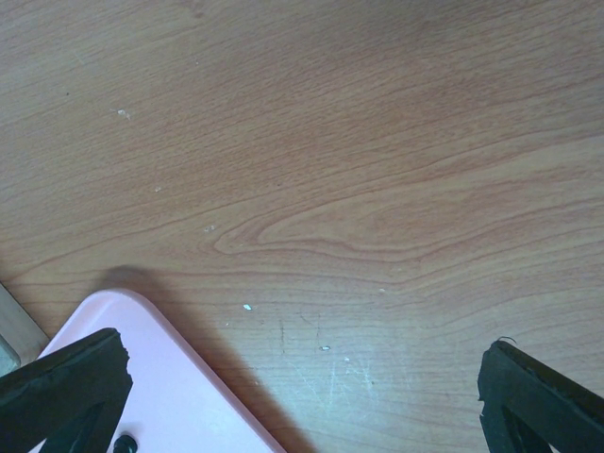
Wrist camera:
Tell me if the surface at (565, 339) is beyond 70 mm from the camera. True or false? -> true
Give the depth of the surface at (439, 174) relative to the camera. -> The depth is 167 mm.
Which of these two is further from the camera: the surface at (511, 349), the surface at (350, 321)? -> My answer is the surface at (350, 321).
